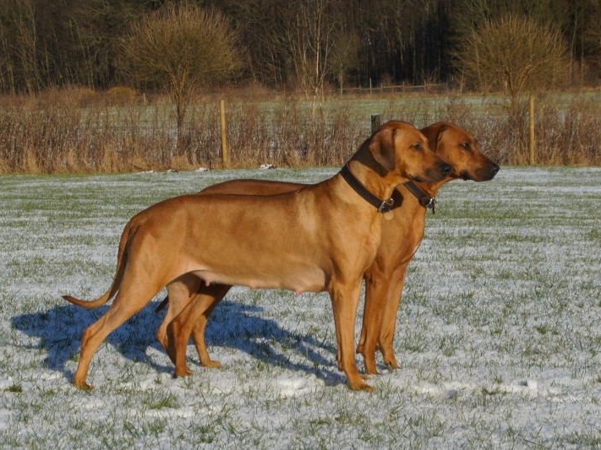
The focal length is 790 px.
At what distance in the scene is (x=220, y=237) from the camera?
16.6 feet

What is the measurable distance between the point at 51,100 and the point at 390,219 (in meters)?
24.0

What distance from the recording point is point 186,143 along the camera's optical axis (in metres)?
27.7

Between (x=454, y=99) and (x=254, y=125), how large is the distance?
7.22m

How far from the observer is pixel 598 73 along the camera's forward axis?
2164 inches

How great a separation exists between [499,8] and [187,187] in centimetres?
4108

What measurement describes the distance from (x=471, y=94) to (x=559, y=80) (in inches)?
259

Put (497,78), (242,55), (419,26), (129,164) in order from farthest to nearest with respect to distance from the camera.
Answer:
(419,26) > (242,55) > (497,78) > (129,164)

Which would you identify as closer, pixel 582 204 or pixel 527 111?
pixel 582 204

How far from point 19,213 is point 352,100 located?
32314 mm

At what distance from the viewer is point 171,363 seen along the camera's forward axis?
583cm

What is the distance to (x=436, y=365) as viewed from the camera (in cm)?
557

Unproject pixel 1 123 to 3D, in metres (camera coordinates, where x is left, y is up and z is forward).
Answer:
(9.80, 3.32, 26.09)

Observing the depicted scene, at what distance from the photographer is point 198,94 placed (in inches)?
1273

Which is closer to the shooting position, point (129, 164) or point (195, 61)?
point (129, 164)

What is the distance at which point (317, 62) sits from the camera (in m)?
34.8

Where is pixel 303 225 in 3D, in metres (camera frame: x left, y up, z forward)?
(-0.02, -0.01, 5.09)

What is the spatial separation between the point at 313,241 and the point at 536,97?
25705 millimetres

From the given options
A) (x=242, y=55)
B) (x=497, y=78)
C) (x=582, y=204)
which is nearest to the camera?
(x=582, y=204)

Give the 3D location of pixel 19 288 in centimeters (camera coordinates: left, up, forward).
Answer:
(299, -67, 845)

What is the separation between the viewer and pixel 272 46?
187 ft

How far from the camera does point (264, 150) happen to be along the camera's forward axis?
89.6 ft

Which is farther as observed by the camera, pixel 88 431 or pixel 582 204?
pixel 582 204
